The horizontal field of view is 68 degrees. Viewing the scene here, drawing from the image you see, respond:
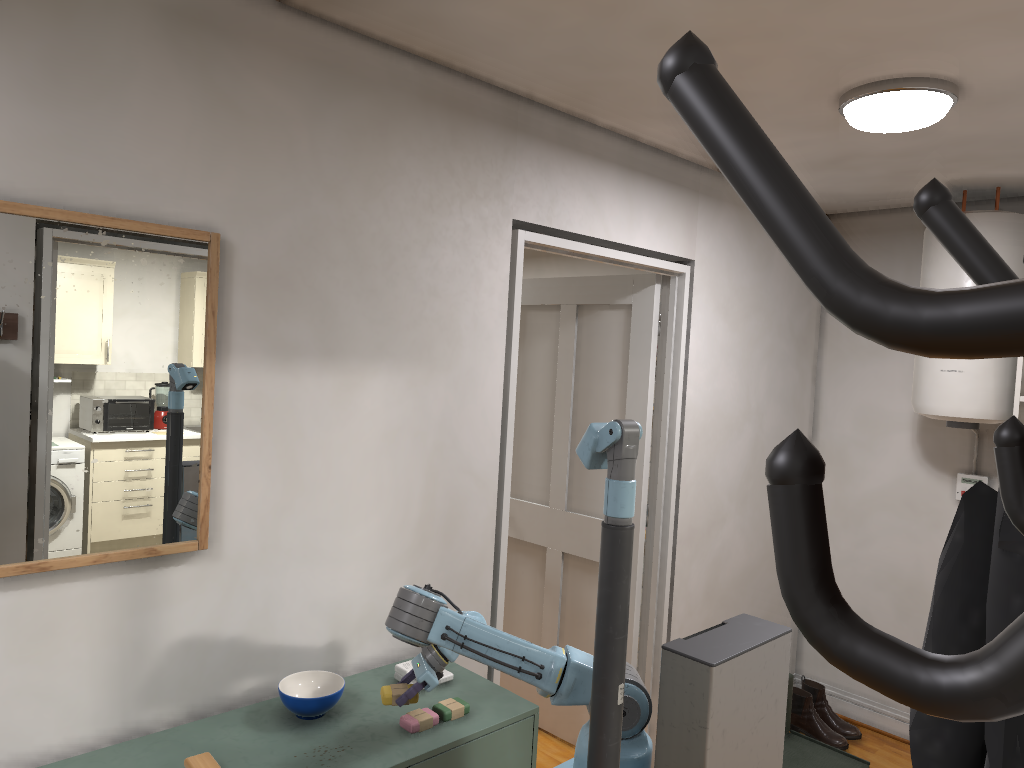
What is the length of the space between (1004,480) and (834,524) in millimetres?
3894

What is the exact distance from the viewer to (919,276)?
11.406ft

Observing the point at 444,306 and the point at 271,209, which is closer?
the point at 271,209

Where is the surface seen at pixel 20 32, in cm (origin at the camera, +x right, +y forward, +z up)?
(-91.1, 141.2, 65.1)

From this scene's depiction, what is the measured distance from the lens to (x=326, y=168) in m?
1.864

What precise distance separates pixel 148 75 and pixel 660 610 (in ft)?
8.224

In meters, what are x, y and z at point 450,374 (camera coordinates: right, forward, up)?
(-0.176, 2.179, 0.027)

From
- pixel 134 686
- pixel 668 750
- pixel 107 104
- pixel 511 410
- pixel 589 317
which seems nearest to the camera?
pixel 668 750

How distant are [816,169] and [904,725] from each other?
8.288 feet

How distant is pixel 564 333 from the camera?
333.5cm

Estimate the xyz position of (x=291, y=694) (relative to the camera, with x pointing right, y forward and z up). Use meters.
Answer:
(-0.515, 1.778, -0.725)

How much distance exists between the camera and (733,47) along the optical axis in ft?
6.116

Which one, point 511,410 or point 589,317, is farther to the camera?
point 589,317

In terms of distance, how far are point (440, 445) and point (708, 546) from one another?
155.5 centimetres

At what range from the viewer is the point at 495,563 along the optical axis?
93.73 inches

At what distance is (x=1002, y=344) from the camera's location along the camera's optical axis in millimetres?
89

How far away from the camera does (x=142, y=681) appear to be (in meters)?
1.642

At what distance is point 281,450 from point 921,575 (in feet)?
9.817

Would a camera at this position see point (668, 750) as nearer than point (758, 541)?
Yes

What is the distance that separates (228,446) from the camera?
1.740 metres

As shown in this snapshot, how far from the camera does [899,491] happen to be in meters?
3.527

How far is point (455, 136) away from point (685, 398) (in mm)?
1440

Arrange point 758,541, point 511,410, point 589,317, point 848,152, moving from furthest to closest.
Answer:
point 758,541
point 589,317
point 848,152
point 511,410
